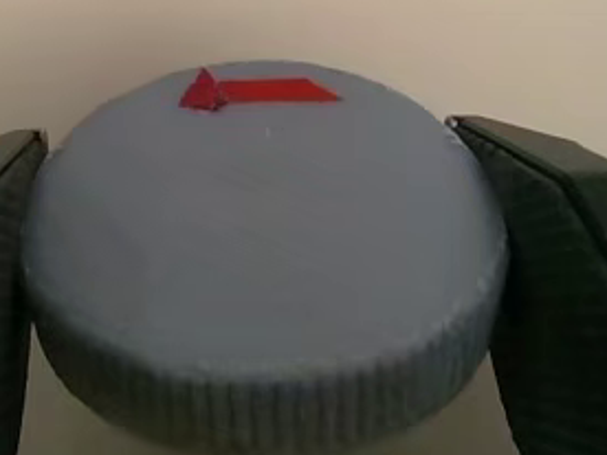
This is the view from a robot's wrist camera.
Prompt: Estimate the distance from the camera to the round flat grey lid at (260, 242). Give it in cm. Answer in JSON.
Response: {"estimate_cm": 7.9}

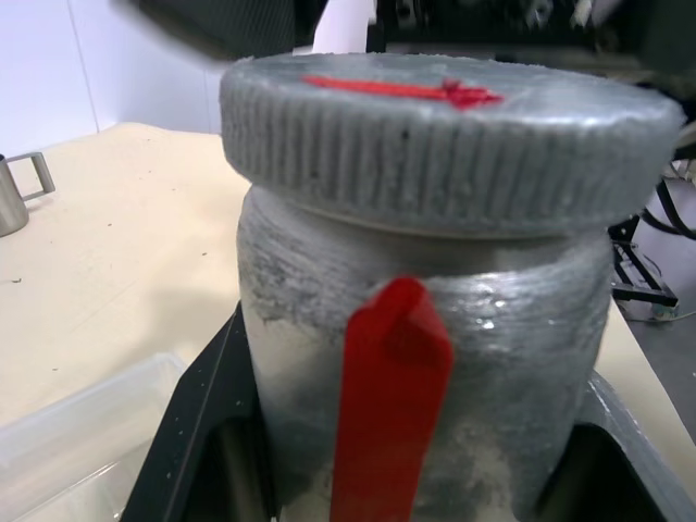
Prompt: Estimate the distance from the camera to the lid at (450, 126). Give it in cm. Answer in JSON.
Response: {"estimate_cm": 4.7}

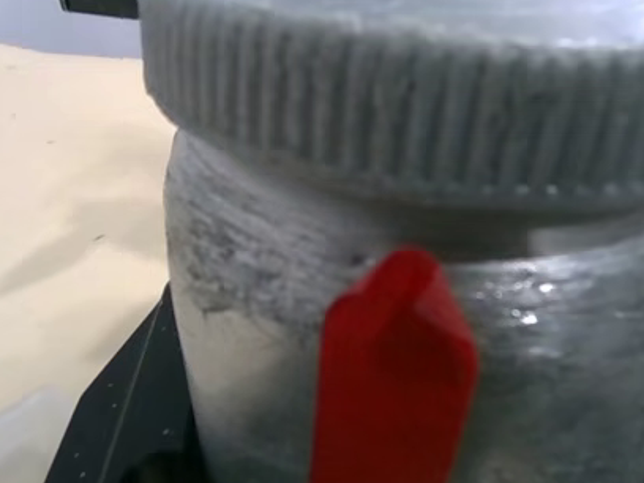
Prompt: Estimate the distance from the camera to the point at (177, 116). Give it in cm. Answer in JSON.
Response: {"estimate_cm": 6.1}

